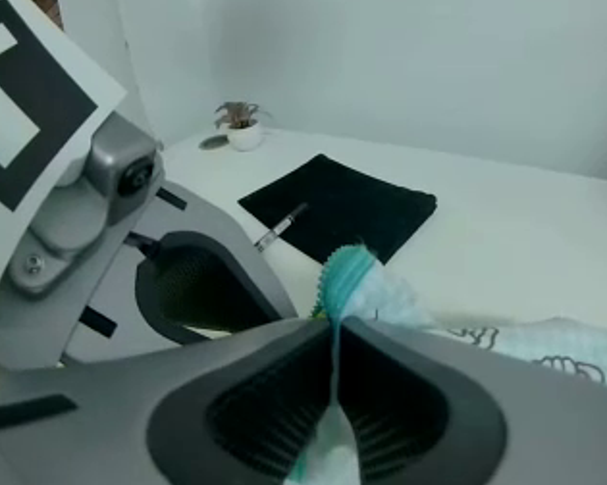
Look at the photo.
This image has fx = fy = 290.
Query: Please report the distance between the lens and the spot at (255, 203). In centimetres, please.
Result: 35.9 centimetres
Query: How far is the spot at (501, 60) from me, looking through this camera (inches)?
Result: 12.2 inches
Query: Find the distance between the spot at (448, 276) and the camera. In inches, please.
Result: 9.5 inches
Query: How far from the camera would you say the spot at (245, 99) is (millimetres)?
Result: 613 millimetres
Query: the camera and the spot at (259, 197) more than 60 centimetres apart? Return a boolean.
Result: False
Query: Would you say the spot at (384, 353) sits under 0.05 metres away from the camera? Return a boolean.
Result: False
